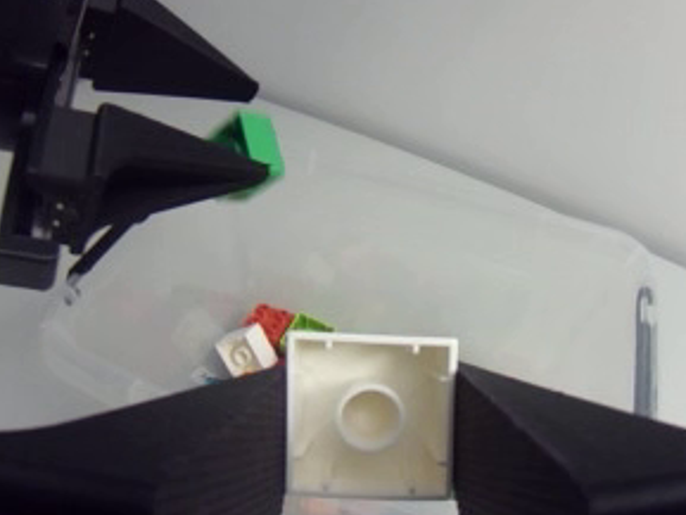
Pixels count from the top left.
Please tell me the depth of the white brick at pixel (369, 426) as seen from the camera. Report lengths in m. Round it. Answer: About 0.10 m.
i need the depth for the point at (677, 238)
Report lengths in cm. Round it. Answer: The depth is 51 cm.
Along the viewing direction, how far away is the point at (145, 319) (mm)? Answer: The camera is 304 mm from the point at (145, 319).
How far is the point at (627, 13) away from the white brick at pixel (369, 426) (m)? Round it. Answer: Straight line: 0.48 m.
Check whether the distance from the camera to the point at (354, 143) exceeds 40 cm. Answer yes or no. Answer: yes
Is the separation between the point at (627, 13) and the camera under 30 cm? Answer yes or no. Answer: no
